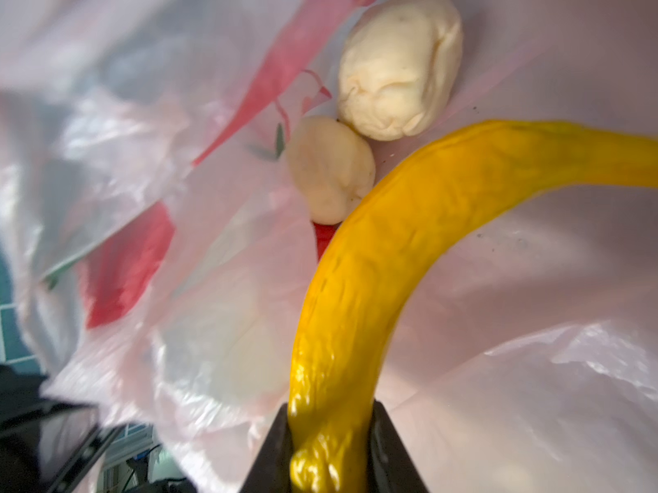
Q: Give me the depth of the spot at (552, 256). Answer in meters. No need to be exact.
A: 0.14 meters
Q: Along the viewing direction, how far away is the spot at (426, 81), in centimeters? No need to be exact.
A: 12 centimeters
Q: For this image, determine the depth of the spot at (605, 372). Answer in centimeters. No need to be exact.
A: 13 centimeters
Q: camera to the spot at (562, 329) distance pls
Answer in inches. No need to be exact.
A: 6 inches
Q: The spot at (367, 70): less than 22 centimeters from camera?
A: yes
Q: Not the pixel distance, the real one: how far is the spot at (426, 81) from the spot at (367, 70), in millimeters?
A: 25 millimeters
